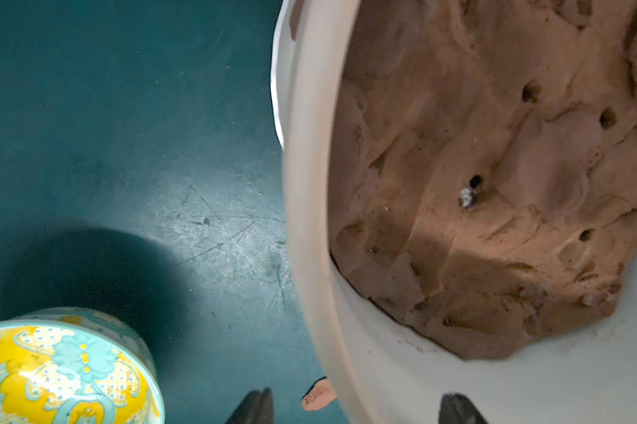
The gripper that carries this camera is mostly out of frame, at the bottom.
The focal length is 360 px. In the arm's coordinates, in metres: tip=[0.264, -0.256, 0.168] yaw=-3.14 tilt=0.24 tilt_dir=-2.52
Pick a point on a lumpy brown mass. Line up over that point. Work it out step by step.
Lumpy brown mass: pixel (557, 58)
Going straight down, the gripper lands at: (313, 211)
Error right in the picture ≈ 0.075 m
Error up in the picture ≈ 0.085 m
Picture right, in the arm's axes = (cos(yaw), sin(yaw)) = (cos(-3.14), sin(-3.14)) = (-1.000, -0.002)
Picture up, in the arm's axes = (-sin(yaw), cos(yaw)) = (0.002, -1.000)
Move = error right × picture right + error up × picture up = 0.075 × (-1.000, -0.002) + 0.085 × (0.002, -1.000) = (-0.075, -0.085) m
Goal = tip + move = (0.264, -0.256) + (-0.075, -0.085) = (0.189, -0.341) m
Distance to move = √((-0.075)² + (-0.085)²) = 0.113 m
Lined up before moving (within 0.02 m)? 0.113 ≥ 0.02, so no
